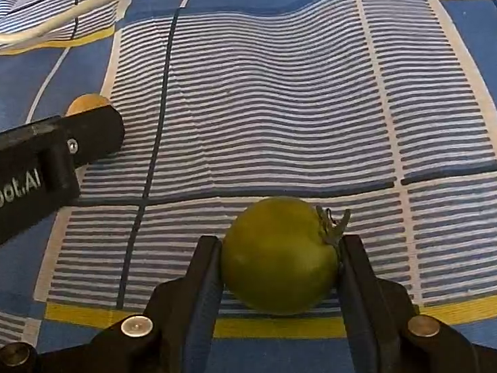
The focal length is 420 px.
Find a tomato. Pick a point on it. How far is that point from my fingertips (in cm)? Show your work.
Where the fingertips would meet: pixel (280, 250), depth ≈ 12.9 cm
Tomato: pixel (279, 253), depth ≈ 10.3 cm
Ahead = object depth - fingertip depth = 10.3 - 12.9 = -2.6 cm
Right of the fingertips ≈ 0.0 cm
Down from the fingertips ≈ -0.7 cm
Straight-line distance = √(ahead² + right² + down²) = √((-2.6)² + 0.0² + (-0.7)²) = 2.7 cm
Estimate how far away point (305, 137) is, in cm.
15.2
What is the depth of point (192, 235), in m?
0.136
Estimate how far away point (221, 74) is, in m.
0.180
